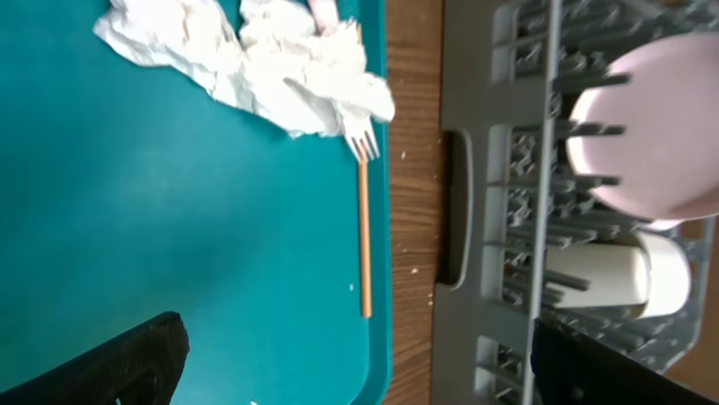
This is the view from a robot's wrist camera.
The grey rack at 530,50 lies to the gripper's right.
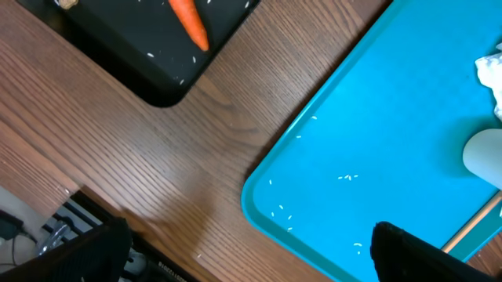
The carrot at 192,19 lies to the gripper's left.
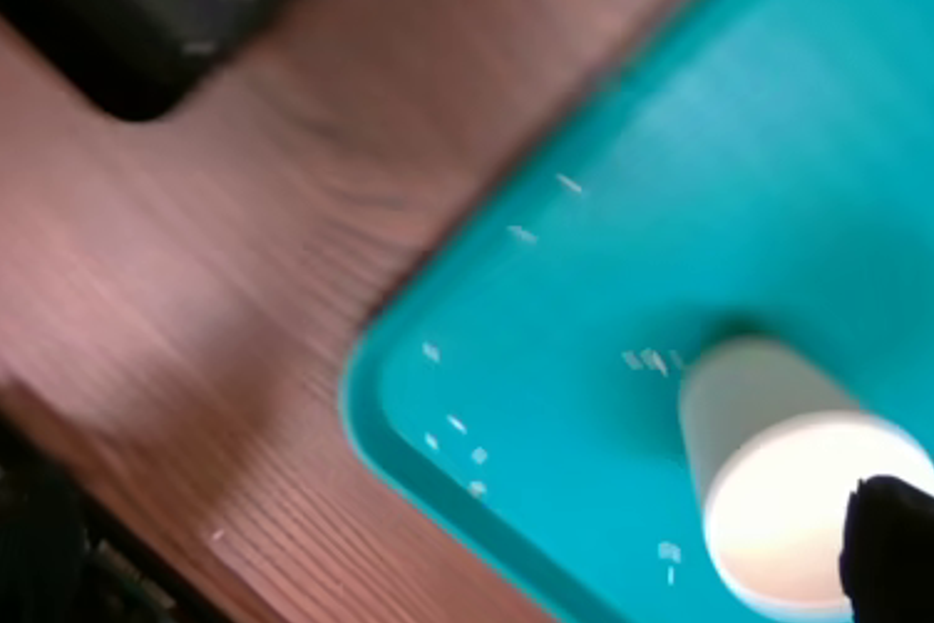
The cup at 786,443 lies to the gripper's right.
